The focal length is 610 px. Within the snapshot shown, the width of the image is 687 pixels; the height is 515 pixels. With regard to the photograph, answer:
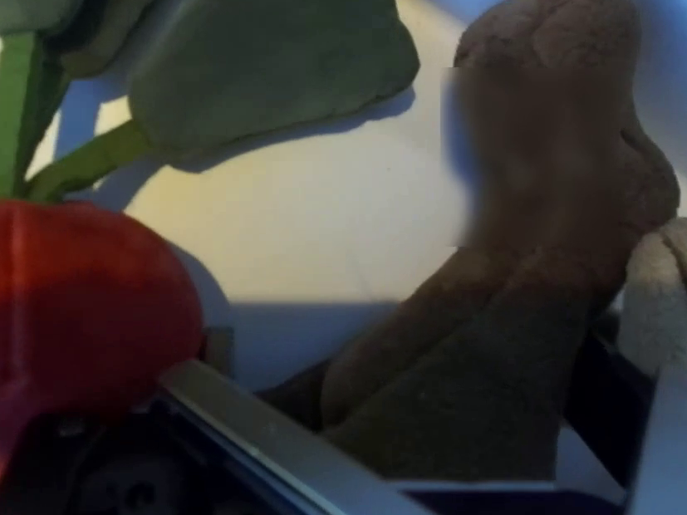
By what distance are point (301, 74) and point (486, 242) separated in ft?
0.202

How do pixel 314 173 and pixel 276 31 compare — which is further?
pixel 314 173

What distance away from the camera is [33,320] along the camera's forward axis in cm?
10.8

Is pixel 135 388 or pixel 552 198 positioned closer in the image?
pixel 135 388

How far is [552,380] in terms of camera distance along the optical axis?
5.32 inches

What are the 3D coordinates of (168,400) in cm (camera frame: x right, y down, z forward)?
(-3.3, 2.7, 11.1)

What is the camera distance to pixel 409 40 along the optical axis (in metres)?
0.166

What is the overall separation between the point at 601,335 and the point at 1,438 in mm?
131

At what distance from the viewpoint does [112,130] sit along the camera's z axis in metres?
0.144

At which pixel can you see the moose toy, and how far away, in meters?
(546, 152), 0.139 meters

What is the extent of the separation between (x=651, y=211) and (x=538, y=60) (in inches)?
1.59

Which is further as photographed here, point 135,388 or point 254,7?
point 254,7

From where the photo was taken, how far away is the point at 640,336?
0.444ft

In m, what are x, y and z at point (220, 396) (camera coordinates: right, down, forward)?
(-0.022, 0.025, 0.109)

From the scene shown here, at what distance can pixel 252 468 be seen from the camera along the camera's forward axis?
8.7 centimetres

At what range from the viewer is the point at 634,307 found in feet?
0.446

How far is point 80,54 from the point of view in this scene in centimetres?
14.5

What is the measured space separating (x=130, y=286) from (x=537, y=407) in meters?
0.090
